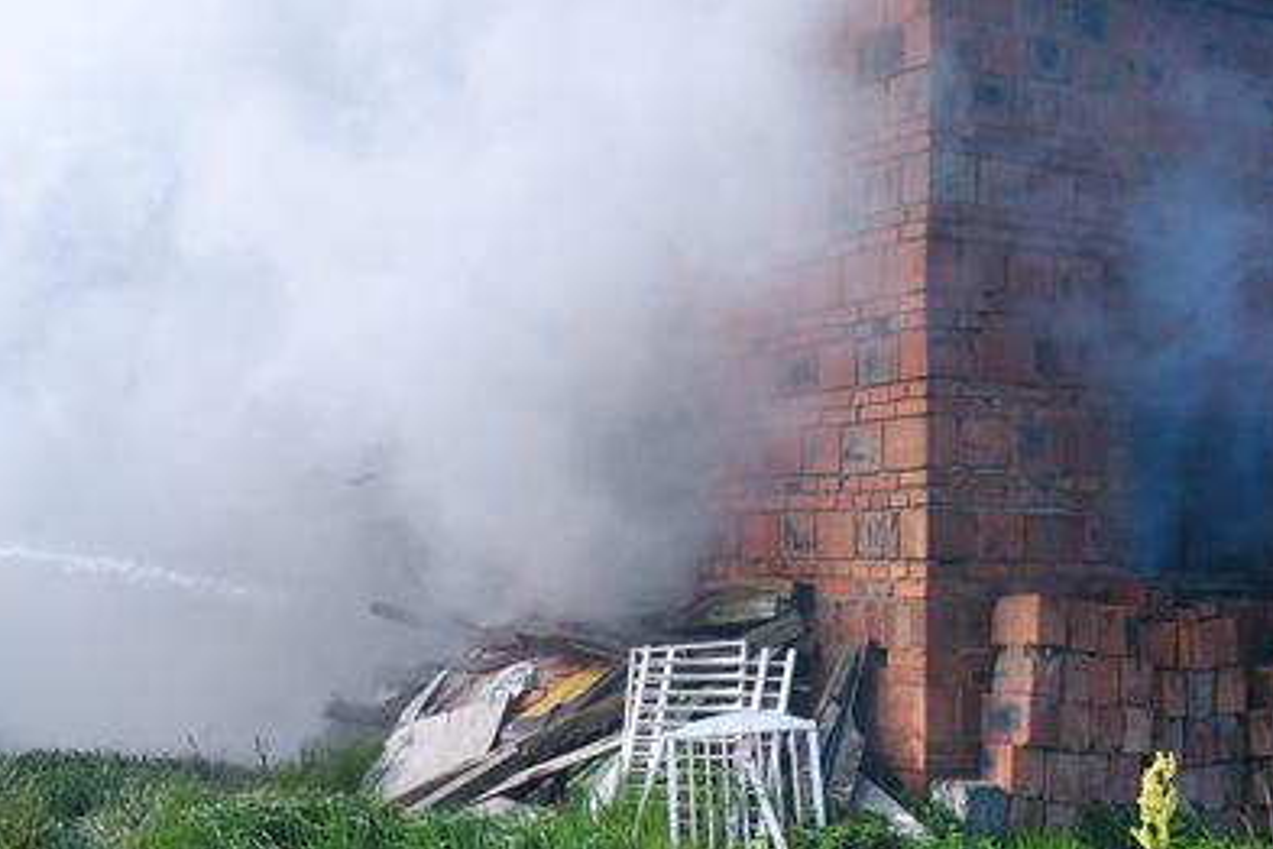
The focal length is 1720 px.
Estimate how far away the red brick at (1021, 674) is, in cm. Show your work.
Endpoints: (991, 671), (1060, 671)
Actual size ≈ 33.8 cm
Size in the image = 1060 − 991 = 69 px
Distance = focal length × actual size / size in the image = 1720 × 33.8 / 69 = 842.6 cm
